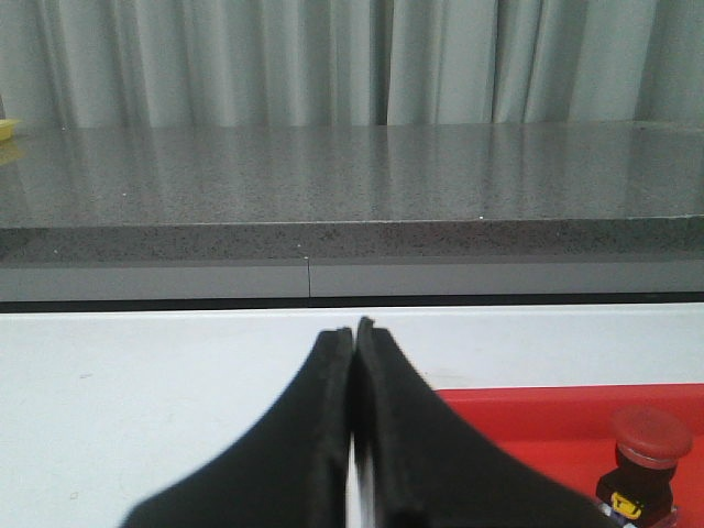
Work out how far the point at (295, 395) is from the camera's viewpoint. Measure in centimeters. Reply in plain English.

The range from the camera to the point at (295, 395) is 8.9 cm.

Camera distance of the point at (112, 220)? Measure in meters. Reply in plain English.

The estimated depth of the point at (112, 220) from the camera is 0.557 m.

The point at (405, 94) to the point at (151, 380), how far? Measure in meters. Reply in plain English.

Going straight from the point at (405, 94) to the point at (151, 380) covers 0.818 m.

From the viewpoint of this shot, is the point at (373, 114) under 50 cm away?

Nope.

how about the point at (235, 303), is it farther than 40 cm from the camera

Yep.

